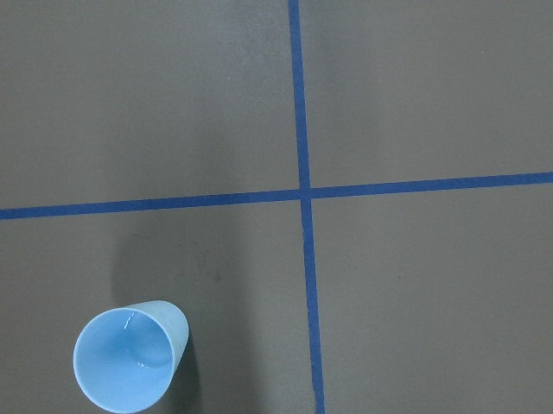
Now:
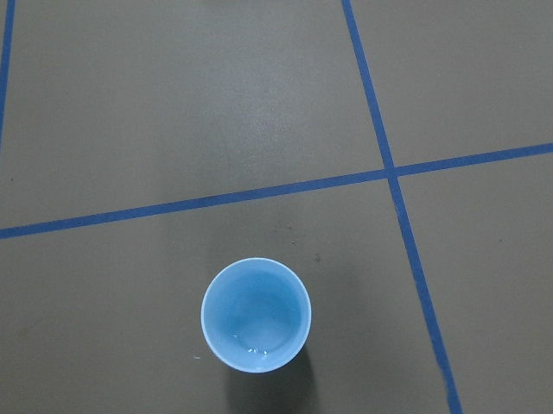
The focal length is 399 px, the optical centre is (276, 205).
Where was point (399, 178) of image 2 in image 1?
[313, 200]
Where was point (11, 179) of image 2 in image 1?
out of view
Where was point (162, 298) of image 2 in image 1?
[68, 299]
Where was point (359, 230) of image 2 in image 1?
[262, 252]
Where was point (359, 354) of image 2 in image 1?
[244, 367]
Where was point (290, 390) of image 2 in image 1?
[179, 391]
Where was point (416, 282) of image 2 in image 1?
[308, 309]
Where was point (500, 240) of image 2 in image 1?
[400, 276]
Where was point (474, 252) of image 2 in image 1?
[372, 285]
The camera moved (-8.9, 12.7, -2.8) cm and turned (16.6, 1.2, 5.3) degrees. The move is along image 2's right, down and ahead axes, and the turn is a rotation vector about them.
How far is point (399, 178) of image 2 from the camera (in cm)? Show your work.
Match in image 1: (313, 200)
Lens distortion: small
With the camera's turn undone = (313, 200) rotated by (-16.6, -1.2, -5.3) degrees = (311, 315)
Shift in y = 315 − 178 = 137 px
Pixels from centre = 315 − 205 = 110 px
Depth = (focal length × move down − pixels from centre × move ahead) / shift = (399 × 12.7 − 110 × (-2.8)) / 137 = (5067.3 − (-308)) / 137 = 5375.3 / 137 = 39.2 cm
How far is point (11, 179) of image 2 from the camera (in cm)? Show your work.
Match in image 1: out of view, so can't triangulate
Depth by eye ≈ 39.9 cm
